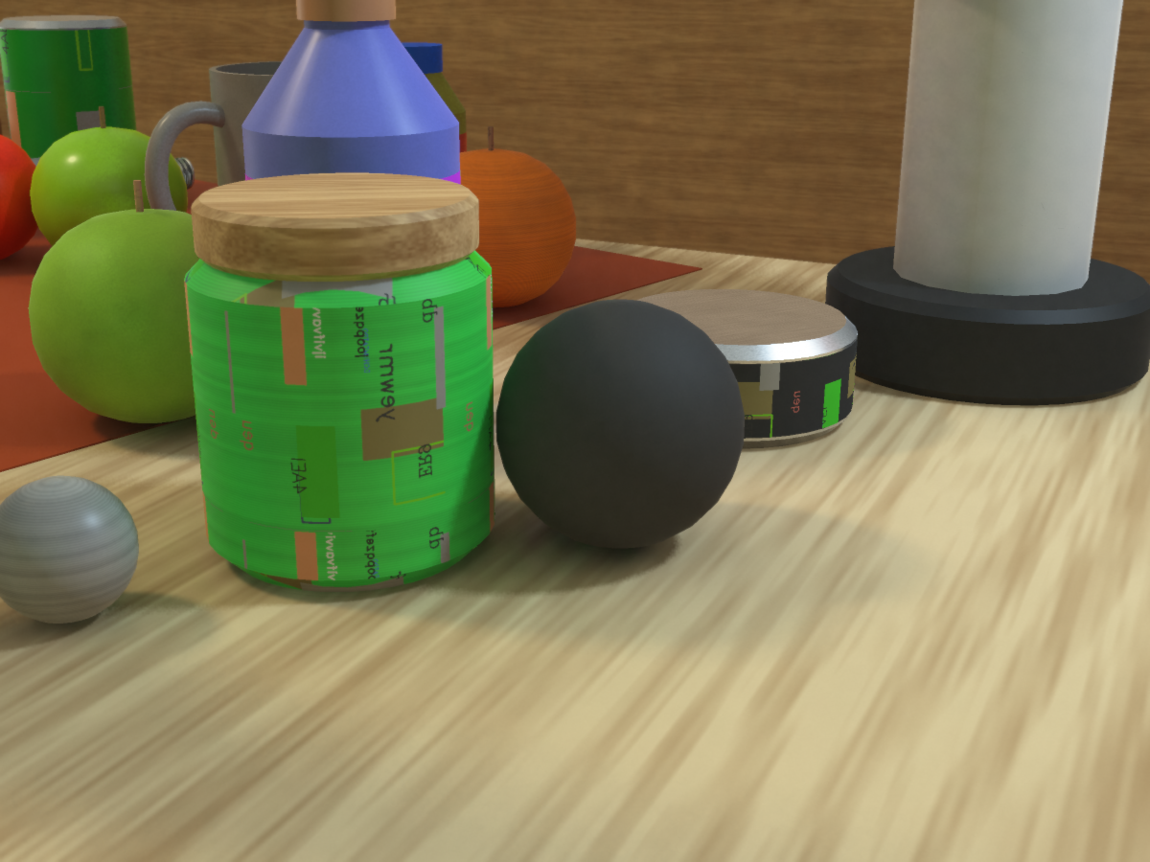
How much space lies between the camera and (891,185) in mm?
3287

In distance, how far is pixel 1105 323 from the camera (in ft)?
1.635

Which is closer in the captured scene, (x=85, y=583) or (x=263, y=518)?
(x=85, y=583)

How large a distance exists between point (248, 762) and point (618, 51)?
3277 millimetres

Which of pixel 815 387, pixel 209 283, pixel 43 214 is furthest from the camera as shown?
pixel 43 214

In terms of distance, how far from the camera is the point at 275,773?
0.921 ft

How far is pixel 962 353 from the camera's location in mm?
501

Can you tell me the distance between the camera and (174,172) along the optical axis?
2.270ft

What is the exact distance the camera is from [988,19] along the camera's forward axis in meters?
0.489

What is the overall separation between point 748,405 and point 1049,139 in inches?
6.03

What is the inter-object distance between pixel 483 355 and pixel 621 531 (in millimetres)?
57

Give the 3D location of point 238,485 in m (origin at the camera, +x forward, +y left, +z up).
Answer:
(0.351, 0.083, -0.013)

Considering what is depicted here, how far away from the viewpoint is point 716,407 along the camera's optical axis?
1.174 ft

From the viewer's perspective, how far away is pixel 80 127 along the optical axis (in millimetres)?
842

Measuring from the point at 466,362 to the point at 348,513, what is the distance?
47mm

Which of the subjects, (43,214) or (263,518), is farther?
(43,214)

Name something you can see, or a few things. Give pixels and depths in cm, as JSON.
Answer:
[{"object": "jar", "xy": [342, 377], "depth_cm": 33.4}]

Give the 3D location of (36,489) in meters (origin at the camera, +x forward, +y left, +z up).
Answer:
(0.330, 0.125, -0.014)
